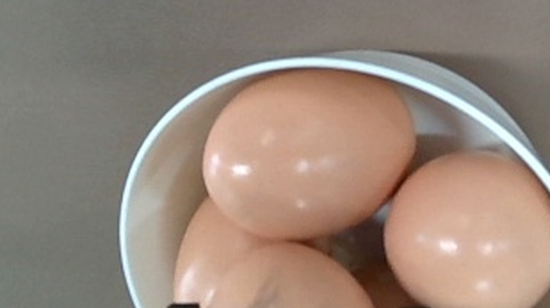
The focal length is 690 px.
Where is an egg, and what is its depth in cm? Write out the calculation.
Pixel: (310, 148)
Endpoints: (203, 154), (412, 154)
Size in pixels = 412 - 203 = 209 px
Real size: about 5.1 cm
Depth = focal length * real size / size in pixels = 690 * 5.1 / 209 = 16.8 cm
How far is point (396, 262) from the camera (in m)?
0.165
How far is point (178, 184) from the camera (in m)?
0.187
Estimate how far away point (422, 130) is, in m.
0.186
